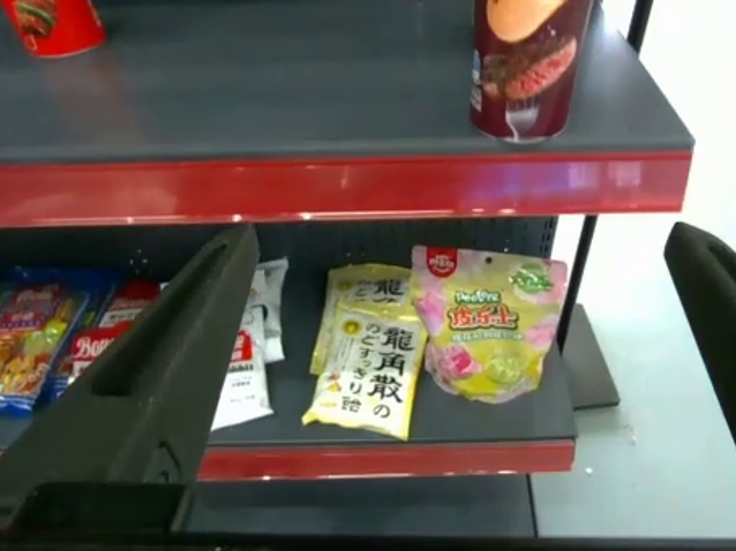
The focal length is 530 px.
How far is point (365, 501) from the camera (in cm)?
100.6
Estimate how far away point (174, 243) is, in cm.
80.9
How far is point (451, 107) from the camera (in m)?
0.378
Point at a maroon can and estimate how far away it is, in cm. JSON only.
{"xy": [530, 49], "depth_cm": 30.0}
